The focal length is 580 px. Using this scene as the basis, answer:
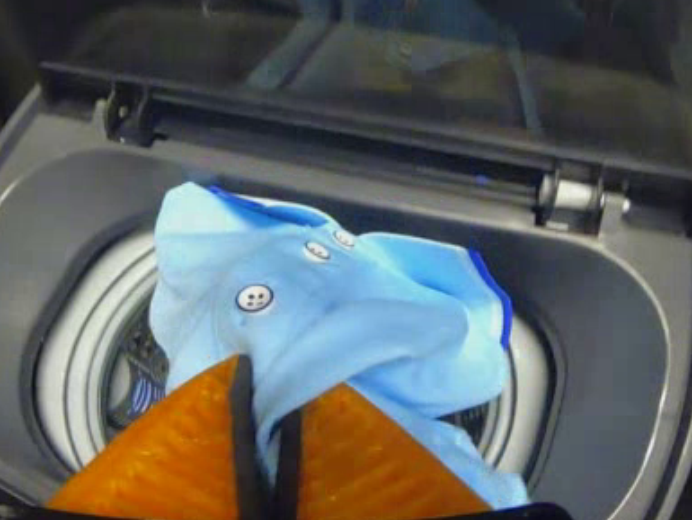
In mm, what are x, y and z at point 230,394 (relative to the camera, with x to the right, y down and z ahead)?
(-26, 37, 131)

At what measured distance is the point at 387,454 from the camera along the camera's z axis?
112 mm

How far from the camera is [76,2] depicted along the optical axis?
24.3cm

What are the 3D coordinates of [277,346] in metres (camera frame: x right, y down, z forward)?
(-0.017, 0.026, 0.148)

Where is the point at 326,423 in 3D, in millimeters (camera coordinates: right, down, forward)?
(-3, 42, 123)

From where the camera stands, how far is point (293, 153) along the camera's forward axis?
25.0cm

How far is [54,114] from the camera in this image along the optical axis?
275 millimetres

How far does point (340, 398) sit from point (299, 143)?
153 mm

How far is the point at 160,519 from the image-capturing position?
8.6 cm

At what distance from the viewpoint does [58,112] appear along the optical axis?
10.84 inches

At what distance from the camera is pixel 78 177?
255 mm

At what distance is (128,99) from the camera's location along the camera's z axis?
0.256m

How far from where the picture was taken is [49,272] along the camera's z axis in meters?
0.263

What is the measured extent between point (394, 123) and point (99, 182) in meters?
0.146
